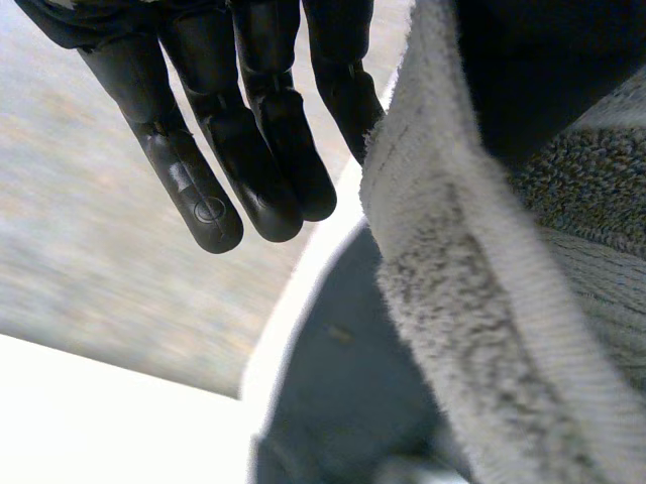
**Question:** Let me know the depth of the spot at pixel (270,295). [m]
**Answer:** 0.682 metres.

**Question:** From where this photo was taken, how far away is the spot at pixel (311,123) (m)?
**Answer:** 0.647 metres.

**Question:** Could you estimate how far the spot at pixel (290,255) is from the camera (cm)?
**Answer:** 68.2 centimetres.

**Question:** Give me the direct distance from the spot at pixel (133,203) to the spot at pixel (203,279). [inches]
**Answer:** 6.1 inches.

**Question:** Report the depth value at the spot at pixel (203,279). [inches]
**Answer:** 24.7 inches.

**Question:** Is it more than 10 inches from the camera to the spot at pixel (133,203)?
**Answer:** Yes.

